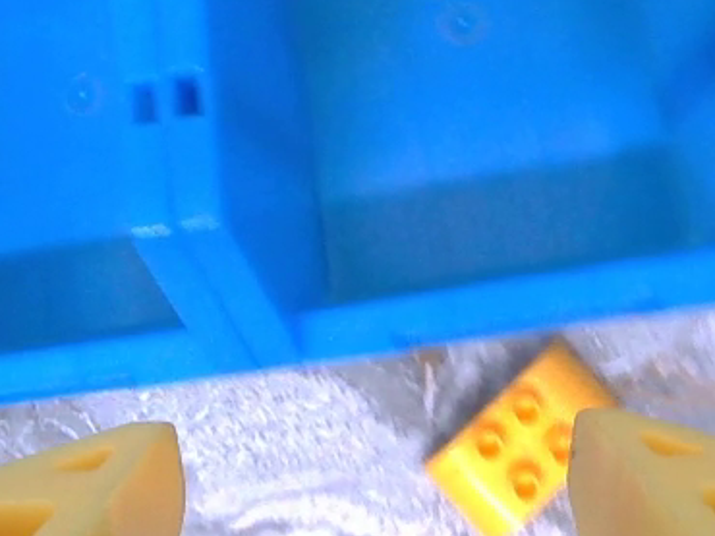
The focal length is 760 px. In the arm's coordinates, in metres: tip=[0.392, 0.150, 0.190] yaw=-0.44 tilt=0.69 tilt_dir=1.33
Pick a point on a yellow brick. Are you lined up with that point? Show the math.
Yellow brick: pixel (518, 446)
Where the gripper would land, going straight down: (455, 380)
Gap right in the picture ≈ 0.021 m
Gap up in the picture ≈ -0.020 m
Picture right, in the arm's axes = (cos(yaw), sin(yaw)) = (cos(-0.44), sin(-0.44)) = (0.905, -0.426)
Picture up, in the arm's axes = (-sin(yaw), cos(yaw)) = (0.426, 0.905)
Move = gap right × picture right + gap up × picture up = 0.021 × (0.905, -0.426) + (-0.020) × (0.426, 0.905) = (0.010, -0.027) m
Goal = tip + move = (0.392, 0.150) + (0.010, -0.027) = (0.402, 0.123) m
Length of the move = √(0.010² + (-0.027)²) = 0.029 m
Lined up (within 0.02 m)? 0.029 ≥ 0.02, so no
